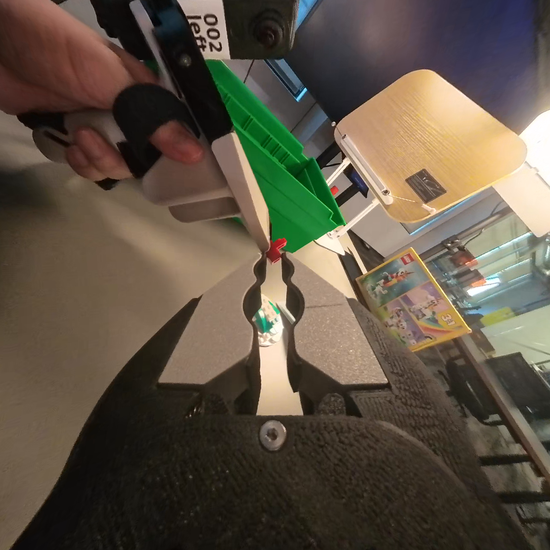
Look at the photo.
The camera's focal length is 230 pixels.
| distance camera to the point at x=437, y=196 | 43 centimetres |
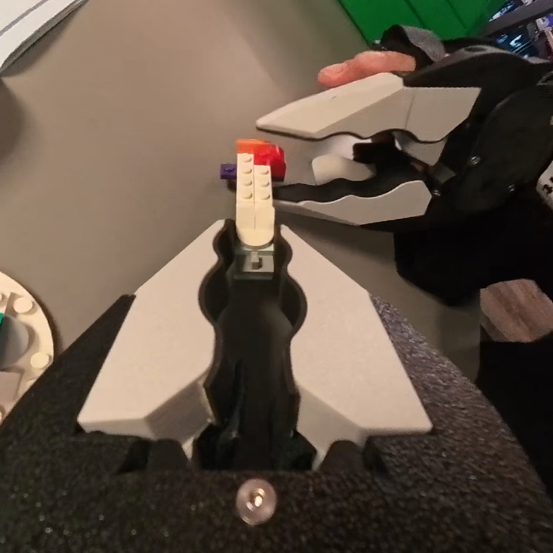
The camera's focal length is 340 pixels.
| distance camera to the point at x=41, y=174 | 12 centimetres |
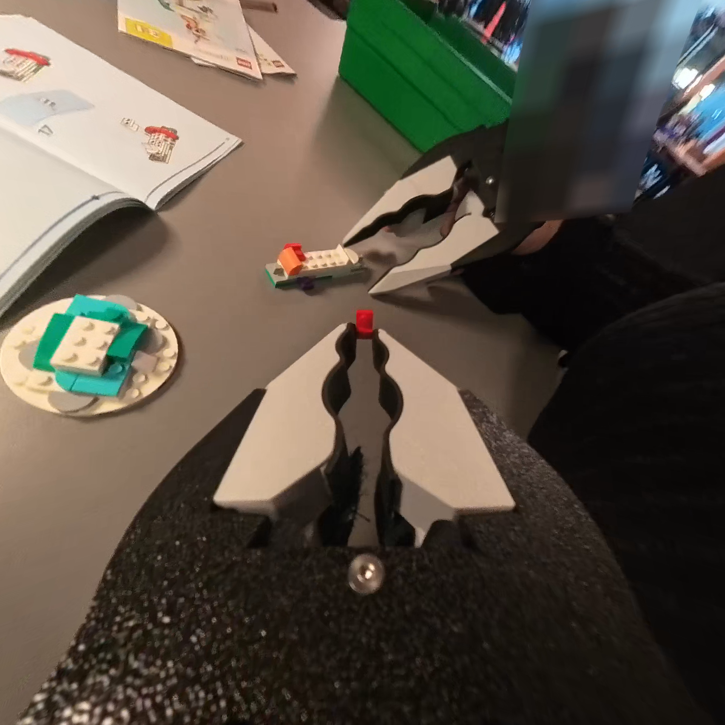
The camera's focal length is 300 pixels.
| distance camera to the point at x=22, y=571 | 11 centimetres |
